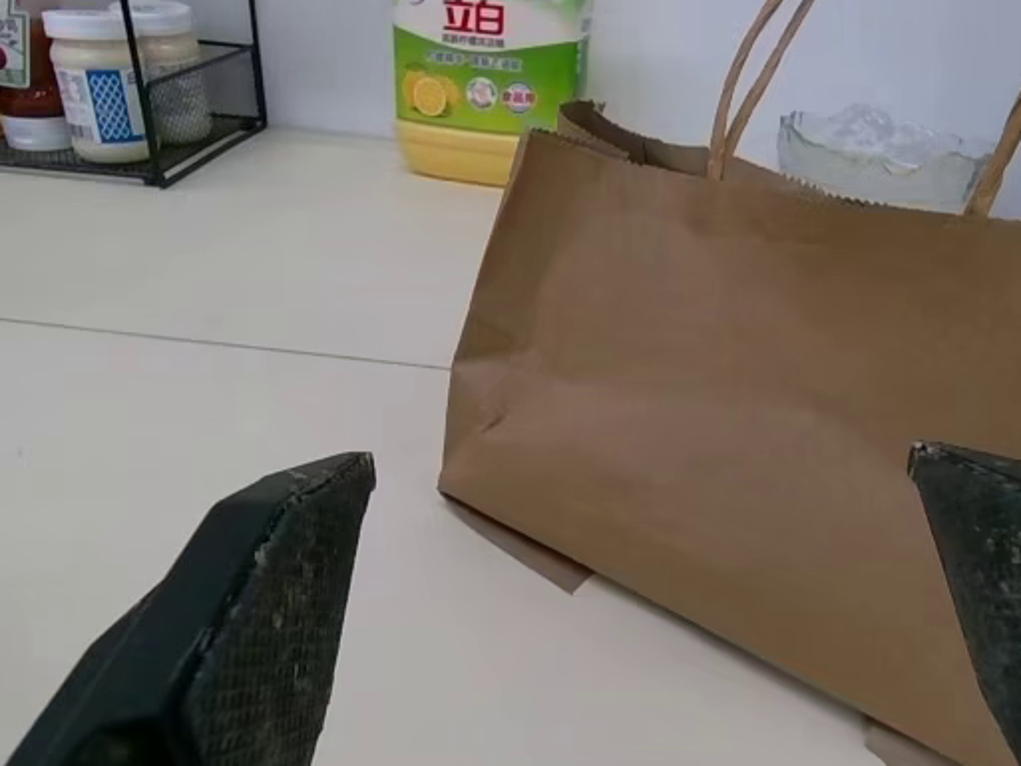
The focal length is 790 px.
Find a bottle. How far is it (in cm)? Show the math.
Location: (490, 4)
Edges: (397, 55), (586, 55)
Apparent size = 586 - 397 = 189 px
Real size: about 14.1 cm
Distance from the camera = focal length * real size / apparent size = 790 * 14.1 / 189 = 58.9 cm
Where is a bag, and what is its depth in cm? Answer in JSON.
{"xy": [713, 349], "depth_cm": 21.8}
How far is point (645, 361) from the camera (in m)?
0.228
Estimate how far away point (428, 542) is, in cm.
26.6
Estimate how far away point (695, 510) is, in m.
0.224
